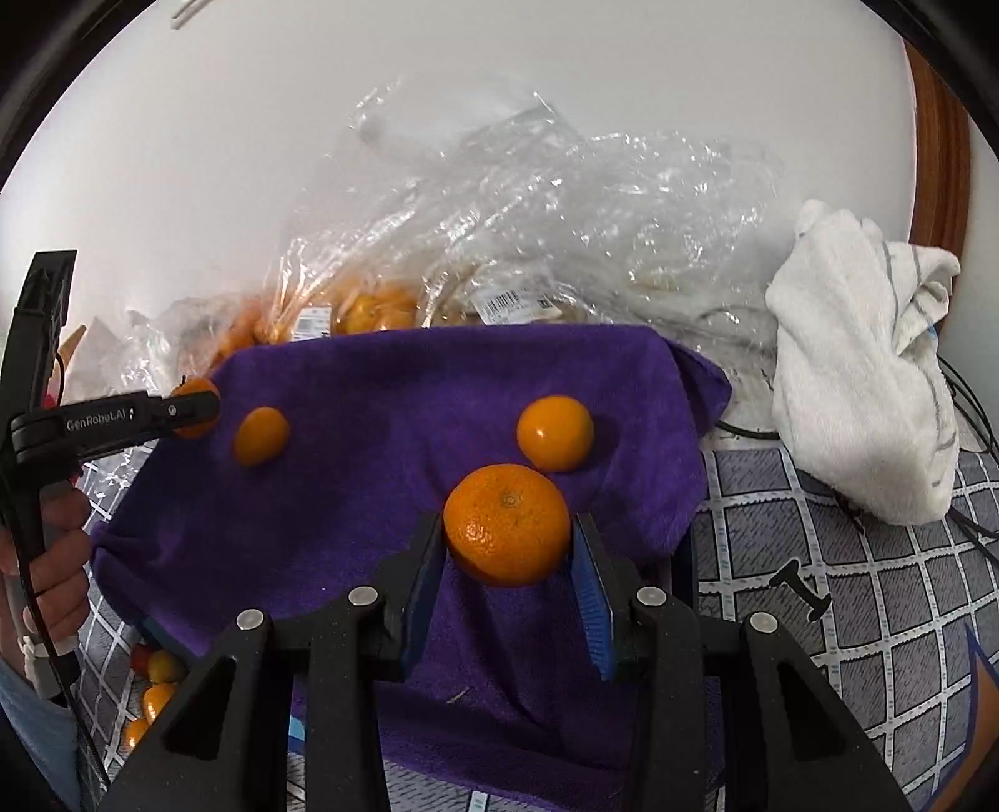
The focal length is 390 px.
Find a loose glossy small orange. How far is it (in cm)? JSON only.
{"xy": [556, 433], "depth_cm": 16.2}
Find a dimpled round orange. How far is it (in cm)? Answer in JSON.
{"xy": [506, 534], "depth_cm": 10.3}
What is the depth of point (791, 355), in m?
0.163
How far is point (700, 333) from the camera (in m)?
0.236
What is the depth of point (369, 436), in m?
0.212
